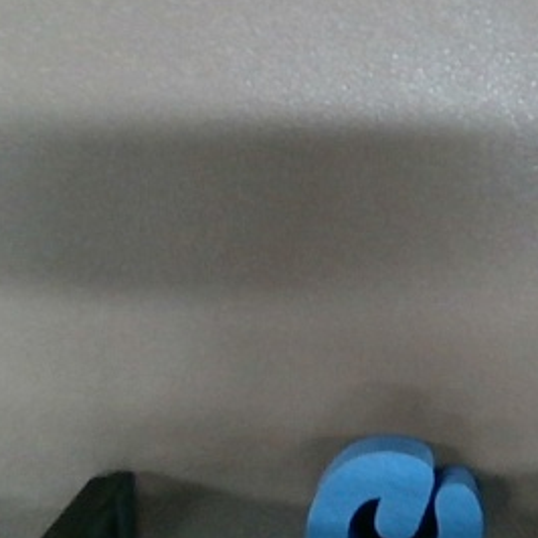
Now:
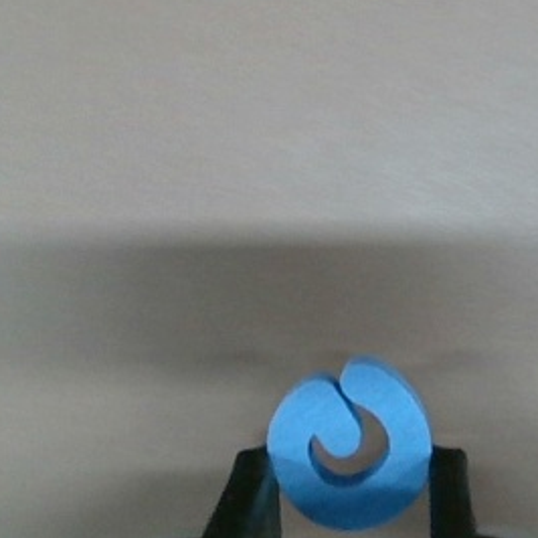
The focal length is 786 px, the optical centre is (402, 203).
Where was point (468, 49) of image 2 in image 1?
out of view
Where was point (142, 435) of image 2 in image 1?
out of view
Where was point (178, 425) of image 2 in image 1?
out of view
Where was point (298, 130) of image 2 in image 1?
out of view
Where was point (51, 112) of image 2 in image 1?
out of view
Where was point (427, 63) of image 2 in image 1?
out of view
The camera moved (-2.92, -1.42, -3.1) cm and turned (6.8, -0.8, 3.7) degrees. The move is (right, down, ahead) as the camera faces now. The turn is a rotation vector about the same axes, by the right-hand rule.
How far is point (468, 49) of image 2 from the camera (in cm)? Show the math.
Same point in image 1: out of view, so can't triangulate
Estimated depth ≈ 17.7 cm
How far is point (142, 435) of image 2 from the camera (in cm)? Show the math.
Same point in image 1: out of view, so can't triangulate
Estimated depth ≈ 17.2 cm
